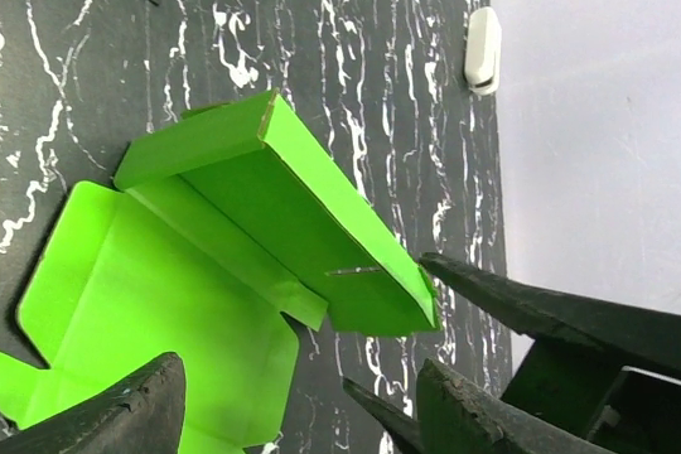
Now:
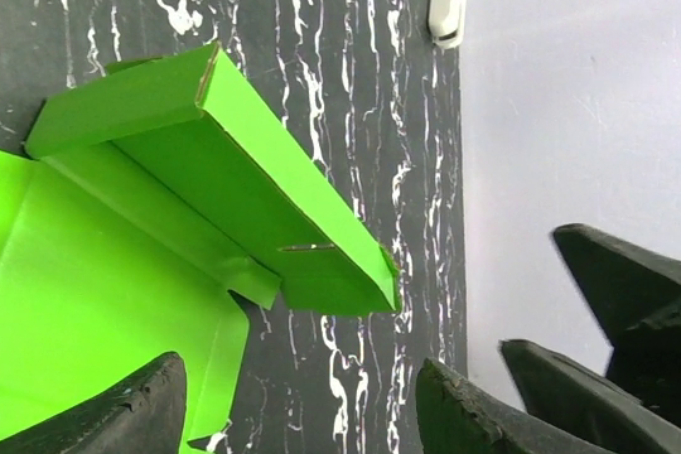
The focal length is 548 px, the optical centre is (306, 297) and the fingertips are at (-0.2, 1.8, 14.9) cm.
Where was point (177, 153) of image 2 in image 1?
[236, 185]
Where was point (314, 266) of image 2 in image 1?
[358, 289]
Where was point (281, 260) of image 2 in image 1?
[328, 284]
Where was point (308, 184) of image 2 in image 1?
[354, 209]
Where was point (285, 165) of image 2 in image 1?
[333, 191]
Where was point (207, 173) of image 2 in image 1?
[263, 201]
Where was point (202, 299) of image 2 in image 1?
[256, 318]
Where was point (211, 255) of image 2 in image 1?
[264, 278]
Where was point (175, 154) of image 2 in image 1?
[235, 186]
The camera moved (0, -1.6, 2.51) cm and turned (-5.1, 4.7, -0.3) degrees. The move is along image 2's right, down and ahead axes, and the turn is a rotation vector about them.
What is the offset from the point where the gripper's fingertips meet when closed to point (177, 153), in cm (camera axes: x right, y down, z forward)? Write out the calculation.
In image 1: (236, 185)
Lens distortion: small
Corrected for the turn = (236, 185) rotated by (5.1, -4.7, 0.3) degrees = (188, 131)
Disparity in y = 131 − 153 = -22 px
Pixels from centre = 131 − 297 = -166 px
Depth = (focal length × move down − pixels from centre × move ahead) / disparity = (548 × (-1.6) − (-166) × 2.51) / (-22) = (-876.8 − (-416.66)) / (-22) = -460.14 / (-22) = 20.9 cm
Right of the camera = (x − centre x) × depth / focal length = (177 − 306) × 20.9 / 548 = -4.9 cm
Down from the camera = (y − centre y) × depth / focal length = (153 − 297) × 20.9 / 548 = -5.5 cm
Offset = (right, down, depth) − fingertips = (-4.9, -5.5, 20.9) − (-0.2, 1.8, 14.9) = (-4.7, -7.3, 6.0) cm
Between the fingers? no
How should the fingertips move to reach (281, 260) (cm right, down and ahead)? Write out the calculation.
In image 1: (328, 284)
Lens distortion: small
Corrected for the turn = (328, 284) rotated by (5.1, -4.7, 0.3) degrees = (283, 235)
Disparity in y = 235 − 260 = -25 px
Pixels from centre = 235 − 297 = -62 px
Depth = (focal length × move down − pixels from centre × move ahead) / disparity = (548 × (-1.6) − (-62) × 2.51) / (-25) = (-876.8 − (-155.62)) / (-25) = -721.18 / (-25) = 28.8 cm
Right of the camera = (x − centre x) × depth / focal length = (281 − 306) × 28.8 / 548 = -1.3 cm
Down from the camera = (y − centre y) × depth / focal length = (260 − 297) × 28.8 / 548 = -1.9 cm
Offset = (right, down, depth) − fingertips = (-1.3, -1.9, 28.8) − (-0.2, 1.8, 14.9) = (-1.1, -3.7, 13.9) cm
Between the fingers? no
